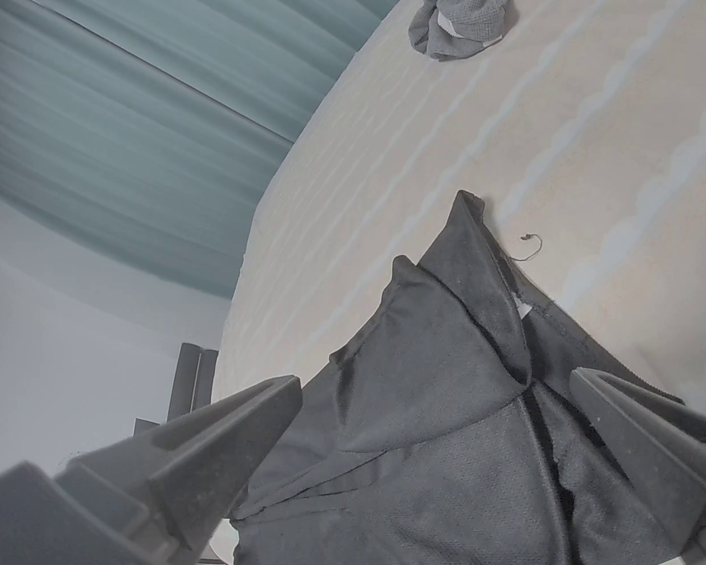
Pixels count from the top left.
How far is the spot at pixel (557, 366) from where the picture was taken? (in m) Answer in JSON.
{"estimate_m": 0.121}
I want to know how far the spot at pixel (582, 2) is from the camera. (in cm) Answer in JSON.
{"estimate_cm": 13.4}
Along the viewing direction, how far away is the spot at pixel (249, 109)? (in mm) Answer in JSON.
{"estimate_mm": 1380}
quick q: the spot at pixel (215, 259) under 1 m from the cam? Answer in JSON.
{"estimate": false}
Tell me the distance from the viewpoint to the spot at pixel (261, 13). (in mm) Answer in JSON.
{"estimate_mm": 1023}
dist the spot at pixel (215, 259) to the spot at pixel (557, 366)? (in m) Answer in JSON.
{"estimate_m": 2.369}
